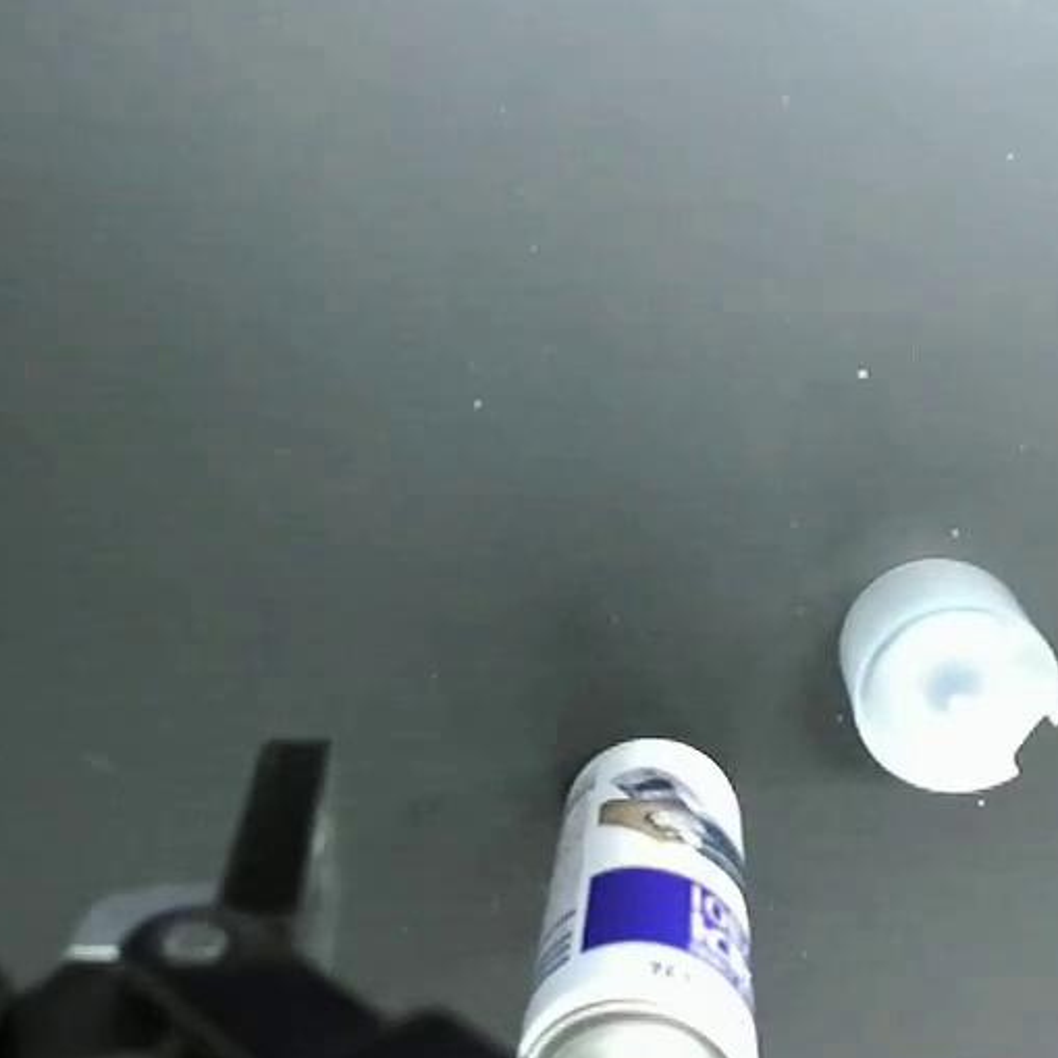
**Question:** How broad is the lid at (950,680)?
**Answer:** about 6 centimeters

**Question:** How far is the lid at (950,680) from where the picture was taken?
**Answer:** about 45 centimeters

